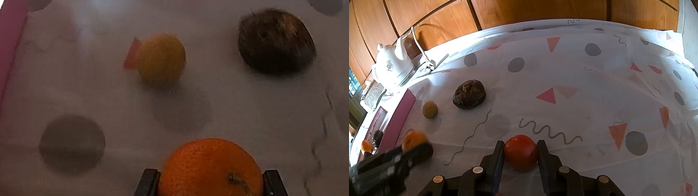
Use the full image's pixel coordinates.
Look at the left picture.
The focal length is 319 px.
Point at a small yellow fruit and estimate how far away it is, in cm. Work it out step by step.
Position in the image: (161, 61)
Opposite edges: (151, 87), (169, 34)
Size in the image = √((169 − 151)² + (87 − 34)²) = 56 px
True size ≈ 2.7 cm
Distance from the camera = focal length × true size / size in the image = 319 × 2.7 / 56 = 15.4 cm
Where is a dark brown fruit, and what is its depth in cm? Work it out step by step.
Position in the image: (277, 49)
Opposite edges: (264, 9), (286, 76)
Size in the image = √((286 − 264)² + (76 − 9)²) = 71 px
True size ≈ 4.1 cm
Distance from the camera = focal length × true size / size in the image = 319 × 4.1 / 71 = 18.4 cm
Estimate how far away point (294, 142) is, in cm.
15.6
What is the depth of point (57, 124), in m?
0.14
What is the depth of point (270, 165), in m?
0.14
